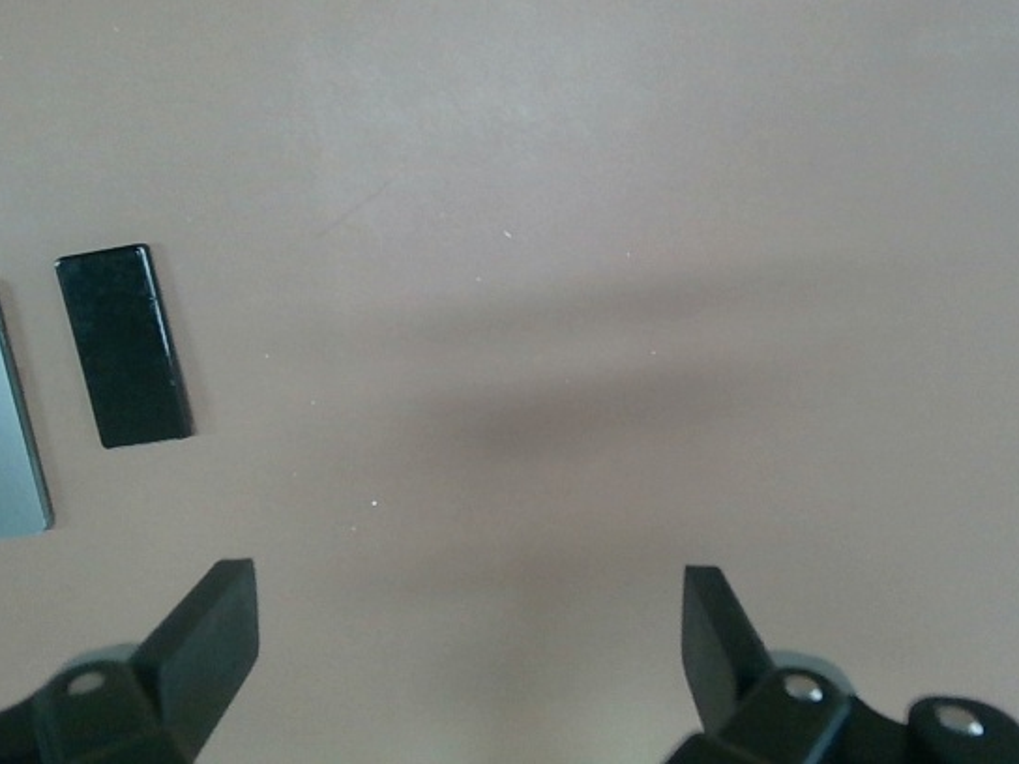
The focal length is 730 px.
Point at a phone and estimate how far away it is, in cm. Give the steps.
Position in the image: (111, 285)
Endpoints: (100, 251), (149, 440)
Size in pixels = sqrt((149 - 100)^2 + (440 - 251)^2) = 195 px
True size ≈ 15.5 cm
Distance from the camera = focal length * true size / size in pixels = 730 * 15.5 / 195 = 58.0 cm
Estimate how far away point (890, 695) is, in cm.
62.6
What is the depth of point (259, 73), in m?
0.540
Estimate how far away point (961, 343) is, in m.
0.573
